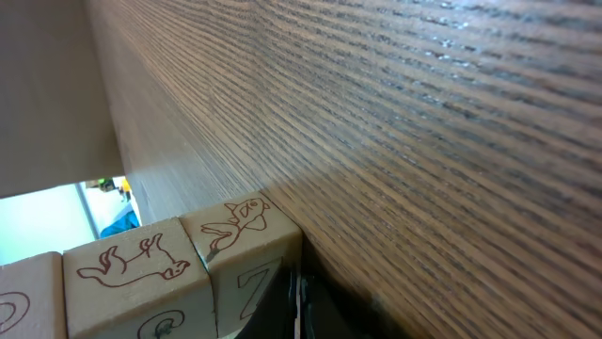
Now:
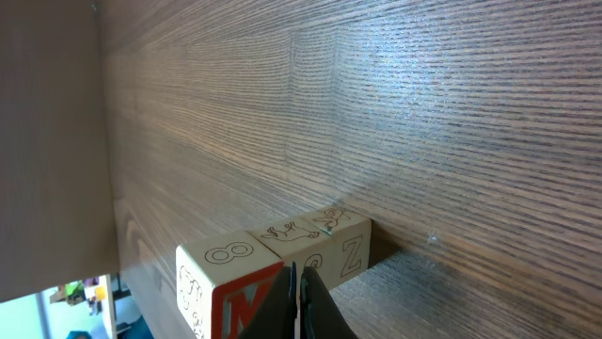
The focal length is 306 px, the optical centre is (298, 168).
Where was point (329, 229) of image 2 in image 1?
[212, 255]
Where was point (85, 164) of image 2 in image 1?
[71, 62]
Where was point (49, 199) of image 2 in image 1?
[38, 99]
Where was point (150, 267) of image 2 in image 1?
[139, 180]
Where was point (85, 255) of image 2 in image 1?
[87, 158]
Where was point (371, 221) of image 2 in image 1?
[301, 234]
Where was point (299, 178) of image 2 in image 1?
[224, 135]
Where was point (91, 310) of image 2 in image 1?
[122, 197]
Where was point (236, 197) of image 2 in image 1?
[177, 136]
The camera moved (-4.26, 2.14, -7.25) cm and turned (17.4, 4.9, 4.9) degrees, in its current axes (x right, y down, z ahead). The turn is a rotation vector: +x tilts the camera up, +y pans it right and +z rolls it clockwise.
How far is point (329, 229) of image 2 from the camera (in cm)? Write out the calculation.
In image 1: (212, 255)
Lens distortion: small
Without the rotation = (212, 255) rotated by (-17.4, -4.9, -4.9) degrees = (180, 384)
Shift in y = 384 - 229 = 155 px
Pixels from centre = 384 - 168 = 216 px
Depth = (focal length · move down - pixels from centre · move ahead) / shift = (306 · 2.14 - 216 · (-7.25)) / 155 = (654.84 - (-1566)) / 155 = 2220.84 / 155 = 14.3 cm
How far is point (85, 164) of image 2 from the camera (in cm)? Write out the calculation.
In image 1: (71, 62)
Lens distortion: small
Without the rotation = (71, 62) rotated by (-17.4, -4.9, -4.9) degrees = (36, 176)
Shift in x = 36 - 85 = -49 px
Pixels from centre = 36 - 298 = -262 px
Depth = (focal length · move right - pixels from centre · move ahead) / shift = (306 · (-4.26) - (-262) · (-7.25)) / (-49) = (-1303.56 - 1899.5) / (-49) = -3203.06 / (-49) = 65.4 cm
